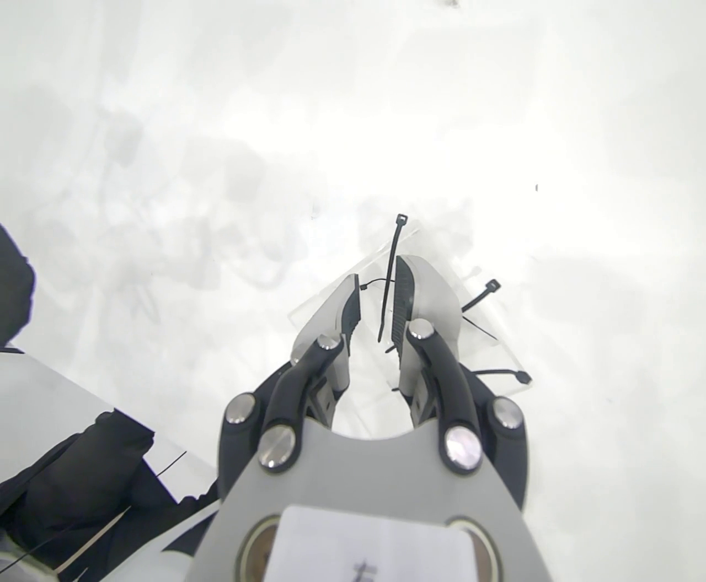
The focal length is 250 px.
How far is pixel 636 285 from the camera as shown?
0.13 m

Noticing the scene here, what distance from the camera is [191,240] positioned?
0.686ft

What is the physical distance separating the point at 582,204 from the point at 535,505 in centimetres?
19.6

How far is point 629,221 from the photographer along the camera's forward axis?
0.13m

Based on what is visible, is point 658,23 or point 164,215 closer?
point 658,23

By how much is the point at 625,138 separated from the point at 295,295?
8.38 inches

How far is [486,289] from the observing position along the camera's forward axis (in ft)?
0.49

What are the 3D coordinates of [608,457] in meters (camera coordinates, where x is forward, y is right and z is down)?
(0.148, 0.142, 0.112)

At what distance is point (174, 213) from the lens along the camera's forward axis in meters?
0.21

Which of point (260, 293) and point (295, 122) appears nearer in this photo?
point (295, 122)

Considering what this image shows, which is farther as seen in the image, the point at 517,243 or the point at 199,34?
the point at 199,34

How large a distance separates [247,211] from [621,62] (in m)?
0.23

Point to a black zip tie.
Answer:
(391, 270)

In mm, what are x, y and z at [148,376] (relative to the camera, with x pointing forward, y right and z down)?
(260, -239, 110)

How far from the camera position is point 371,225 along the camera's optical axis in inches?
6.43

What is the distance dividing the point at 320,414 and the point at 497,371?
12.6cm

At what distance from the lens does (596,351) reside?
14.1 centimetres

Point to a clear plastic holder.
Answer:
[485, 337]

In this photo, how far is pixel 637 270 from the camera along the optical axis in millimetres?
128
